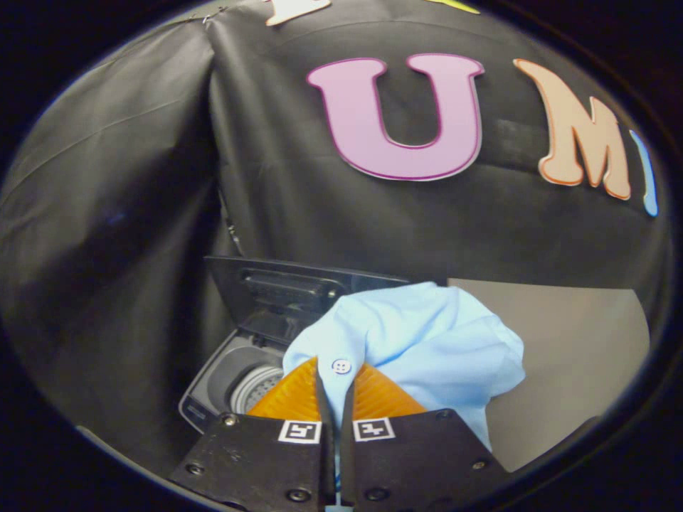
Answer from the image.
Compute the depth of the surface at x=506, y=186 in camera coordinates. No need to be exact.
approximately 31 cm
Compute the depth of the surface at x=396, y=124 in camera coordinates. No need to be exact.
approximately 34 cm
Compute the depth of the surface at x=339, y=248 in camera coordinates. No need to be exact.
approximately 54 cm
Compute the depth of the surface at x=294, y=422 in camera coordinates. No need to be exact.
approximately 6 cm
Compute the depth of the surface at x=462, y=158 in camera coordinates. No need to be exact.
approximately 32 cm
